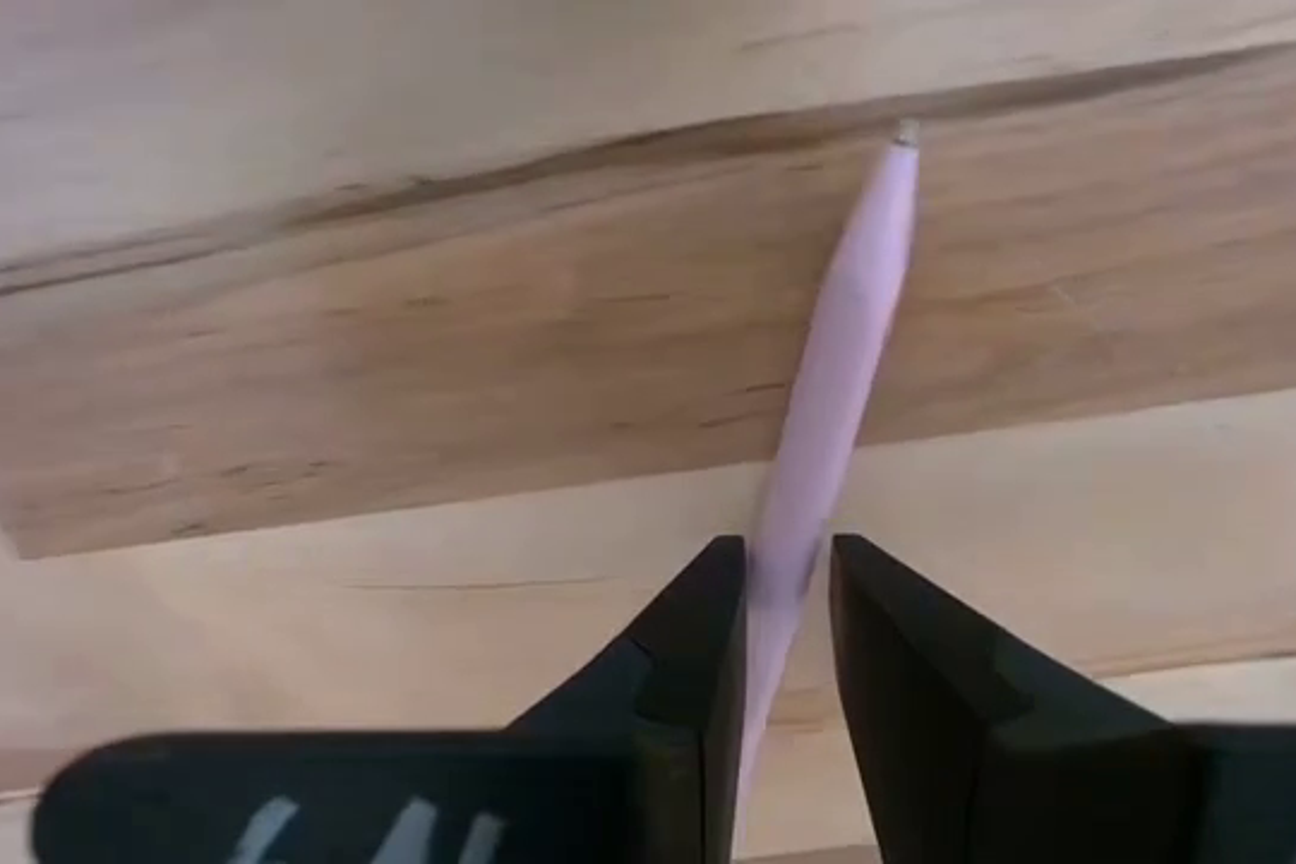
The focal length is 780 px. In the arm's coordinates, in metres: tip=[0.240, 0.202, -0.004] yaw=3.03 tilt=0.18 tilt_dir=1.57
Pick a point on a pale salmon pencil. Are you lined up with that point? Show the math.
Pale salmon pencil: pixel (841, 339)
Spot straight below the gripper: (795, 544)
Gap right in the picture ~ 0.004 m
Gap up in the picture ~ 0.032 m
Picture right, in the arm's axes = (cos(yaw), sin(yaw)) = (cos(3.03), sin(3.03)) = (-0.994, 0.111)
Picture up, in the arm's axes = (-sin(yaw), cos(yaw)) = (-0.111, -0.994)
Move = gap right * picture right + gap up * picture up = 0.004 * (-0.994, 0.111) + 0.032 * (-0.111, -0.994) = (-0.008, -0.031) m
New position = tip + move = (0.240, 0.202) + (-0.008, -0.031) = (0.232, 0.171) m
Distance to move = sqrt((-0.008)**2 + (-0.031)**2) = 0.032 m
Lined up (within 0.02 m)? 0.032 >= 0.02, so no
